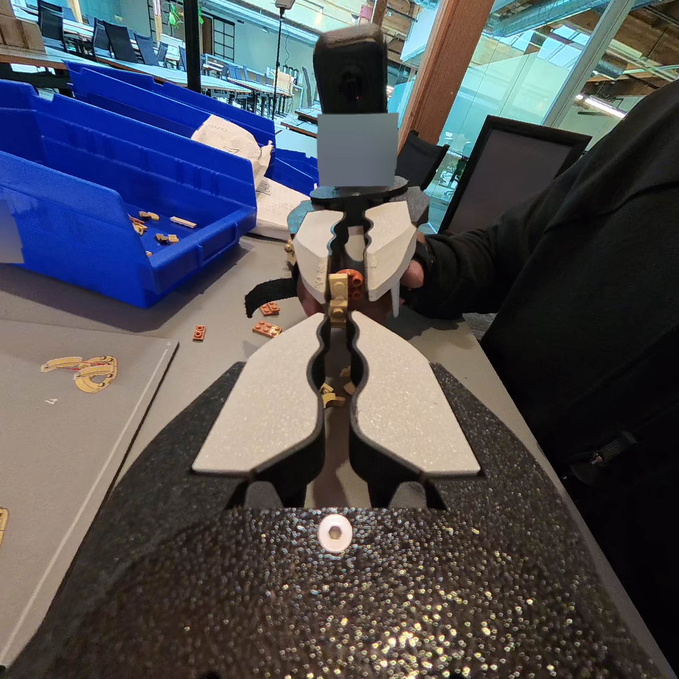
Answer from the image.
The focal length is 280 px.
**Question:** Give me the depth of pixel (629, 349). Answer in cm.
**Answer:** 20 centimeters

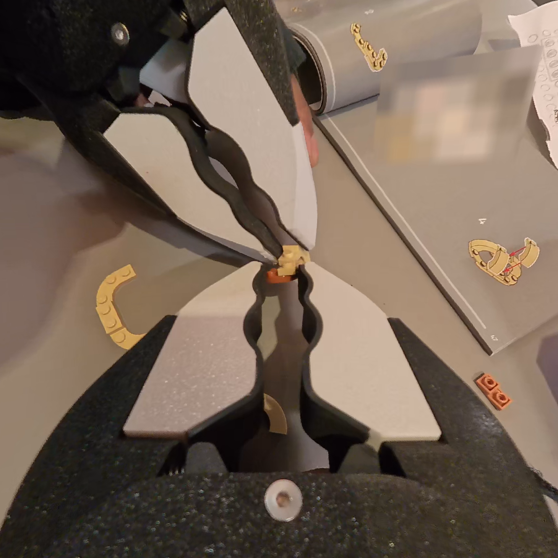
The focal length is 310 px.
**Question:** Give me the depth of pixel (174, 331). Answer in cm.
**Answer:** 9 centimeters

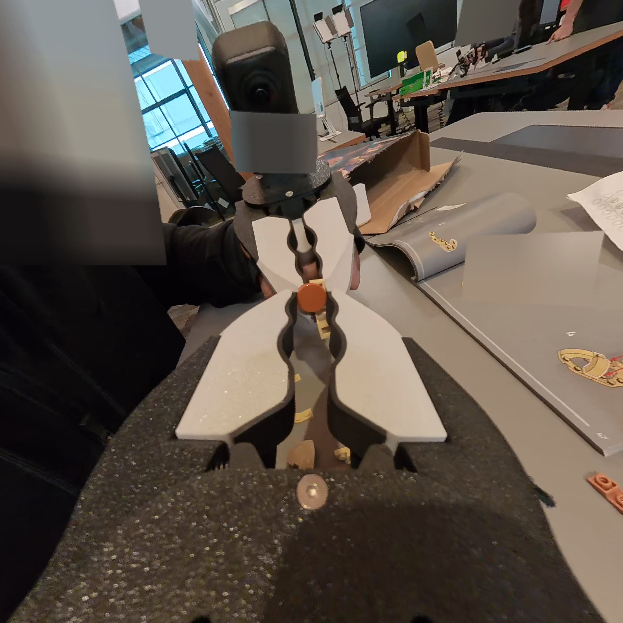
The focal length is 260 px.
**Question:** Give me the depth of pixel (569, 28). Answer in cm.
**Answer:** 194 centimeters

